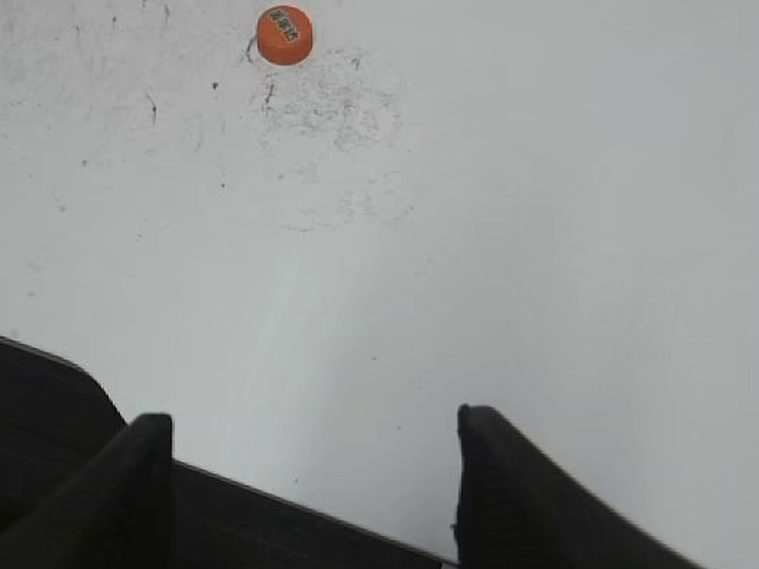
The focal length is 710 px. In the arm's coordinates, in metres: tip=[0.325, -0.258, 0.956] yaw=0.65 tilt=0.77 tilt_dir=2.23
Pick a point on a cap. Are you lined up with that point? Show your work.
Cap: pixel (285, 32)
Spot straight below the gripper: (314, 563)
Gap right in the picture ≈ -0.014 m
Gap up in the picture ≈ 0.246 m
Picture right, in the arm's axes = (cos(yaw), sin(yaw)) = (cos(0.65), sin(0.65)) = (0.796, 0.605)
Picture up, in the arm's axes = (-sin(yaw), cos(yaw)) = (-0.605, 0.796)
Move = gap right × picture right + gap up × picture up = -0.014 × (0.796, 0.605) + 0.246 × (-0.605, 0.796) = (-0.160, 0.187) m
New position = tip + move = (0.325, -0.258) + (-0.160, 0.187) = (0.165, -0.071) m
Length of the move = √((-0.160)² + 0.187²) = 0.246 m
Lined up (within 0.02 m)? 0.246 ≥ 0.02, so no
